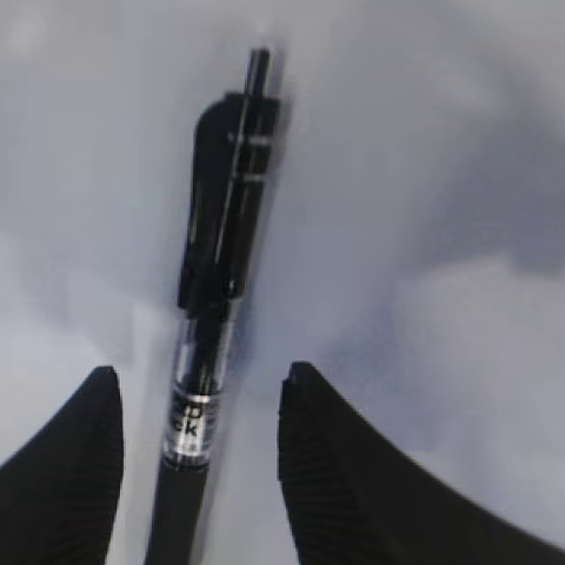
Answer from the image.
Measured left/right from the fingertips, the black pen near column 219, row 305 sits 0.5 centimeters right.
The end-effector-frame vertical offset from the gripper line to the black pen near column 219, row 305 comes out to 1.4 centimeters up.
The remaining forward travel before the fingers are even with the black pen near column 219, row 305 is 0.8 centimeters.
